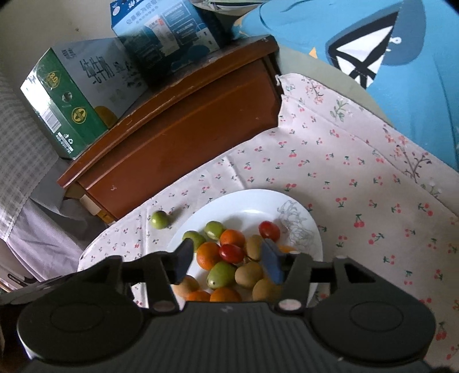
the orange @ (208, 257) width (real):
3.1 centimeters
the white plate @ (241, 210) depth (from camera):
28.2 centimeters
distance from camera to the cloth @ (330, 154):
27.3 centimeters
